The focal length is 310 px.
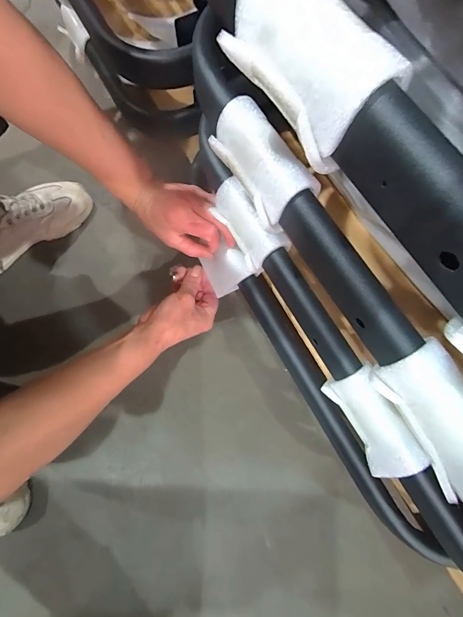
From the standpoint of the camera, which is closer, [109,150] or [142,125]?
[109,150]

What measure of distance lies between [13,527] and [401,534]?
0.462m

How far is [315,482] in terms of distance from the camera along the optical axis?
0.440m

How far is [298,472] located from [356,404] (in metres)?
0.250

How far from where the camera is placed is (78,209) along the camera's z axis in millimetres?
517

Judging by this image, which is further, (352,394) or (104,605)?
(104,605)

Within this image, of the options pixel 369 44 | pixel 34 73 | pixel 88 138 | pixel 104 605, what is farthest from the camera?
pixel 104 605

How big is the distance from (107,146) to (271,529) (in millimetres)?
504

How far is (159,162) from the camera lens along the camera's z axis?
444mm

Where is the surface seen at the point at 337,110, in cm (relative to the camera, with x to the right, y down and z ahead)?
(4.1, -7.7, 12.2)

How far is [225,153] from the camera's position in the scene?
8.67 inches

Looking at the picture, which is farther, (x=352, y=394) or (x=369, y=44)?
(x=352, y=394)

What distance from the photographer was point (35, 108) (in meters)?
0.265

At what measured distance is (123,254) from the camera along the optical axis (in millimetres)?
526

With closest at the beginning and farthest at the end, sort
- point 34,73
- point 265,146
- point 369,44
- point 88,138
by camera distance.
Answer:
point 369,44 < point 265,146 < point 34,73 < point 88,138

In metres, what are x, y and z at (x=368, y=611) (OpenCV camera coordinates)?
(0.177, 0.392, 0.404)

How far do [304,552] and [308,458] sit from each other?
11.4 cm

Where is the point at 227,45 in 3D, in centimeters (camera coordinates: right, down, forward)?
(-0.2, -12.3, 14.7)

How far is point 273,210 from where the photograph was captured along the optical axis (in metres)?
0.208

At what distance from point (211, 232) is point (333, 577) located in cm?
46.4

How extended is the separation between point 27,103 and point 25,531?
50.5cm

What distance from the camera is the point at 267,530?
0.422m

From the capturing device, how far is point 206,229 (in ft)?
1.076
